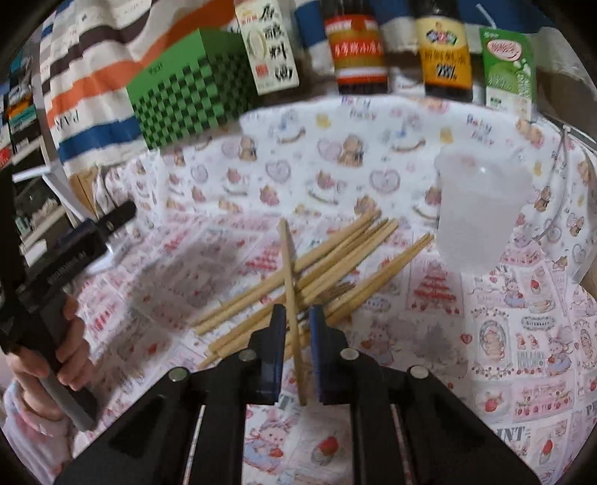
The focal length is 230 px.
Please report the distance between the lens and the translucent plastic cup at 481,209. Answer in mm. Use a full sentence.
The distance from the camera to the translucent plastic cup at 481,209 is 129 mm.
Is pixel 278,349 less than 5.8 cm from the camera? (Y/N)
N
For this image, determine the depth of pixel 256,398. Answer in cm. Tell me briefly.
Pixel 256,398 appears at a camera distance of 6.0 cm.
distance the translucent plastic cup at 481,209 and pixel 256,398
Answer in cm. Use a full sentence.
In the real scene, the translucent plastic cup at 481,209 and pixel 256,398 are separated by 18.5 cm, point to point.
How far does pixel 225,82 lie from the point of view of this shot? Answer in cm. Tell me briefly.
Pixel 225,82 has a depth from the camera of 20.3 cm.
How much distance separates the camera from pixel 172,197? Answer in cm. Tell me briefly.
In camera coordinates, pixel 172,197 has a depth of 37.2 cm.
